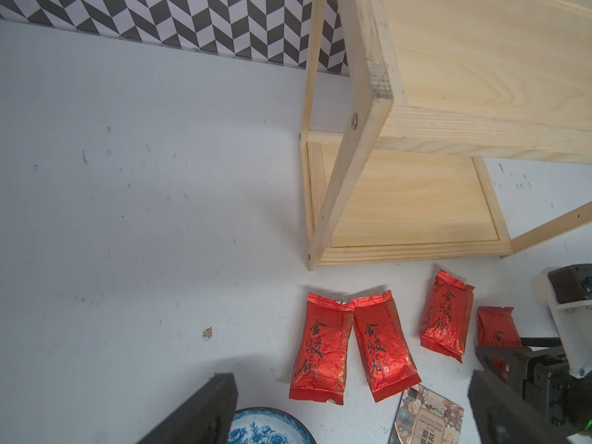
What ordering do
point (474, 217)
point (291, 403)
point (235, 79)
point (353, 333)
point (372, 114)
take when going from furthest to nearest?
point (235, 79) > point (474, 217) > point (353, 333) > point (291, 403) > point (372, 114)

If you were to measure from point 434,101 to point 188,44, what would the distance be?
0.421m

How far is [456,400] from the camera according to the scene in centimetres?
26.1

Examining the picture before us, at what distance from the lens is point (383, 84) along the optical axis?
9.7 centimetres

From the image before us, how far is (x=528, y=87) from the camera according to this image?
14.7 centimetres

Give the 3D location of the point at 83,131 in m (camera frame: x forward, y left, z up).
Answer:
(0.348, 0.246, 0.099)

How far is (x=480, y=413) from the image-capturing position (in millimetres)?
74

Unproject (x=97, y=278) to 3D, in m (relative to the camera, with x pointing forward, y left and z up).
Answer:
(0.285, 0.195, -0.054)

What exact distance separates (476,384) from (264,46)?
48.3cm

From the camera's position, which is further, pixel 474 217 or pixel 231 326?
pixel 474 217

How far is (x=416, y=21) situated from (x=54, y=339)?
15.07 inches

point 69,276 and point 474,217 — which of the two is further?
point 474,217

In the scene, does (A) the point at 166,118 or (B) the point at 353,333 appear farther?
(A) the point at 166,118

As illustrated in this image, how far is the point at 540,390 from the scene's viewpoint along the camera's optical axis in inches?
7.22

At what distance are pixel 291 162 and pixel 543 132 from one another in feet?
0.913

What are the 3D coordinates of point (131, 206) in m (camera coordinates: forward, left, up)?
(0.317, 0.180, 0.015)

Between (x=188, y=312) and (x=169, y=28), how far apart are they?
376mm

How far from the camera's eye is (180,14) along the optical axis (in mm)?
391

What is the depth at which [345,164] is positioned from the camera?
0.133 metres

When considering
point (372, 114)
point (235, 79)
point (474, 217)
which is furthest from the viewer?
point (235, 79)

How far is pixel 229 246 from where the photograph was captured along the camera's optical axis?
1.009ft

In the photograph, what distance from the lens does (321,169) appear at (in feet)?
1.118

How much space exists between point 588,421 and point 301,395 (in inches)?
9.74
